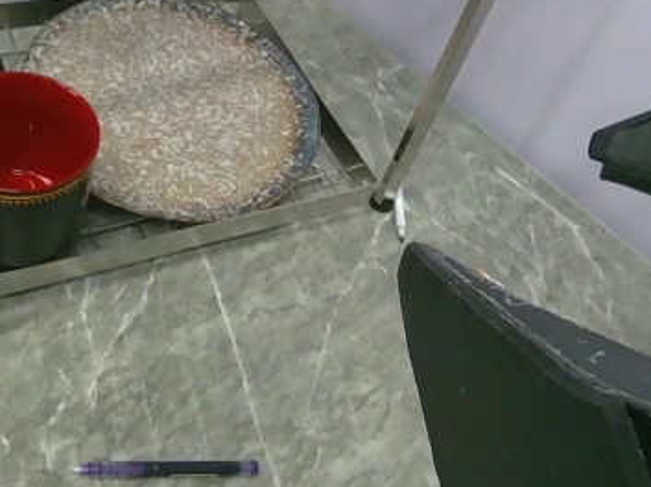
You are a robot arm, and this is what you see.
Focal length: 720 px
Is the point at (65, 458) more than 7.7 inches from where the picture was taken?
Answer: Yes.
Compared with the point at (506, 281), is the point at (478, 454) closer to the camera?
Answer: Yes.
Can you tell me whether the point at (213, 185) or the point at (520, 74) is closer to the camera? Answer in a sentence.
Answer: Weighing the point at (213, 185) against the point at (520, 74) for camera distance, the nearer is the point at (213, 185).
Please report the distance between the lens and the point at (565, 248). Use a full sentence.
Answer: The distance between the camera and the point at (565, 248) comes out to 29.3 inches.
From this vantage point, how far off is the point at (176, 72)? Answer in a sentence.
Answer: The point at (176, 72) appears at a camera distance of 25.9 inches.
